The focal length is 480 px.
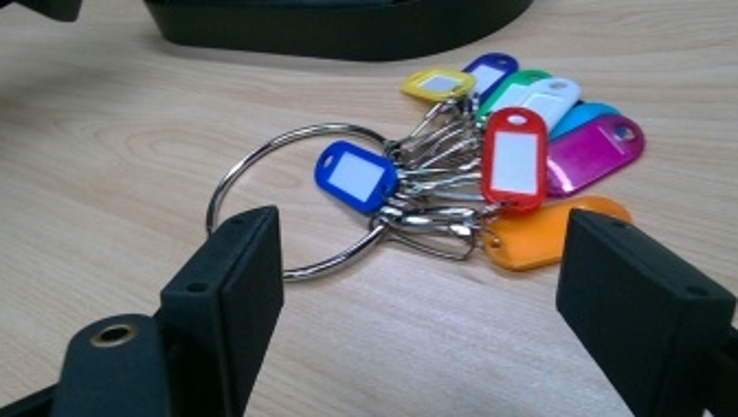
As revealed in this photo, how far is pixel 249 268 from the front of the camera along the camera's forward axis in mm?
83

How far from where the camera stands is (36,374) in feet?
0.538

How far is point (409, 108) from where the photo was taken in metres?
0.223

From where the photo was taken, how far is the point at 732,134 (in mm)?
167

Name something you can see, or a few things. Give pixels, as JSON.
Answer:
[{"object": "key ring", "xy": [466, 167]}]

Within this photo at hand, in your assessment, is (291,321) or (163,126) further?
(163,126)

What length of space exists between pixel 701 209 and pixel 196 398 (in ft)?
0.511

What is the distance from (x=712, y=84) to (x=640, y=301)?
16.1cm

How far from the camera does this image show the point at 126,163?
246mm

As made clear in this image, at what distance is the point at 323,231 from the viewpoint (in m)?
0.180

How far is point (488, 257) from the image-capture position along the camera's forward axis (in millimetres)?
154

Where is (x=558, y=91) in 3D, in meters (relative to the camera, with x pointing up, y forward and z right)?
(0.047, 0.190, 0.076)

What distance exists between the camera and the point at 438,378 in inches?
5.12

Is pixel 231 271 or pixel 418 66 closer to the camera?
pixel 231 271

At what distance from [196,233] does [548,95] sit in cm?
15.3

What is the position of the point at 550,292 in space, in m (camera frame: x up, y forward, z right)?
(-0.025, 0.140, 0.054)

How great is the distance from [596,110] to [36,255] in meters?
0.241

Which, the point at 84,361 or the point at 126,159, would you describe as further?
the point at 126,159
